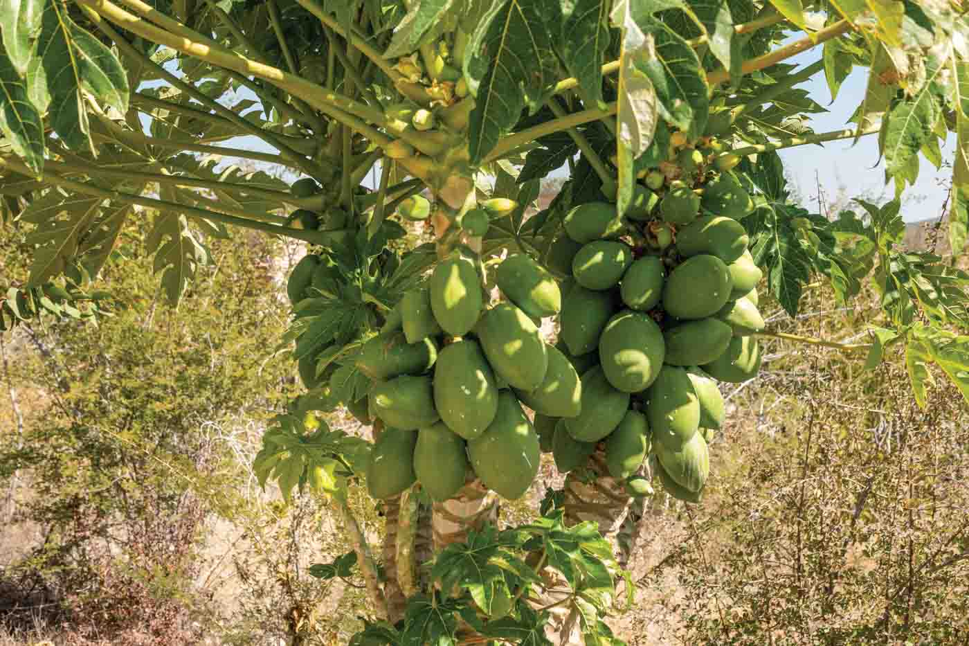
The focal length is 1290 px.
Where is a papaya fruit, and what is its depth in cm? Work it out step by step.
Position in the image: (506, 450)
Edges: (505, 496), (509, 390)
Apparent size = sqrt((509 - 505)^2 + (496 - 390)^2) = 106 px
Actual size: about 17.3 cm
Distance = focal length * actual size / apparent size = 1290 * 17.3 / 106 = 210.5 cm
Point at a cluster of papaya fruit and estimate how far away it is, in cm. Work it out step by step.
Position in the image: (659, 318)
Edges: (632, 493), (685, 147)
Apparent size = sqrt((685 - 632)^2 + (493 - 147)^2) = 350 px
Actual size: about 62.3 cm
Distance = focal length * actual size / apparent size = 1290 * 62.3 / 350 = 229.6 cm
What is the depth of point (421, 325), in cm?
210.8
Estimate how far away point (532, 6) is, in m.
1.800
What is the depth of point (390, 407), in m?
2.076
